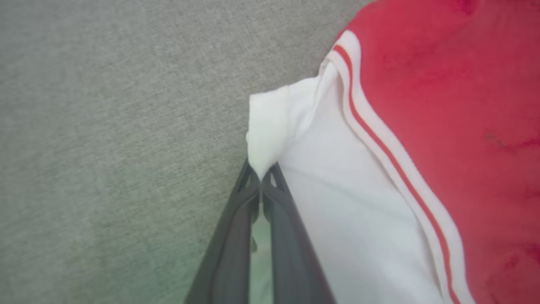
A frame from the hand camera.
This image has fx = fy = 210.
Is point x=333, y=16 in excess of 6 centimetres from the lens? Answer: Yes.
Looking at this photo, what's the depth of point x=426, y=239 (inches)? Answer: 4.0 inches.
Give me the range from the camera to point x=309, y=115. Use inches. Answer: 4.2 inches.
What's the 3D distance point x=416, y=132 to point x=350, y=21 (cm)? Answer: 7.6 centimetres.
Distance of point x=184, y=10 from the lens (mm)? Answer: 123 millimetres.
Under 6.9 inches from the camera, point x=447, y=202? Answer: Yes.
